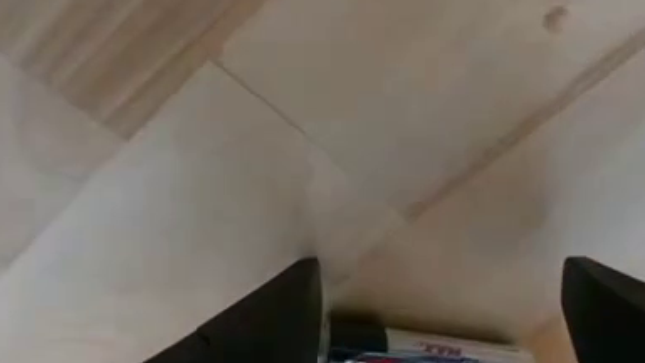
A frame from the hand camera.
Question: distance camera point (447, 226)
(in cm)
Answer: About 10.4 centimeters.

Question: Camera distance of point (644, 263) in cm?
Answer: It's 11.2 centimeters away.

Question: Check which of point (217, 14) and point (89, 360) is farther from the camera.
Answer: Point (89, 360) is further.

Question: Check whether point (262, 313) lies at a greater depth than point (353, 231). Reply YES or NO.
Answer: NO

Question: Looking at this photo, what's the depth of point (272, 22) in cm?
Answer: About 8.0 centimeters.

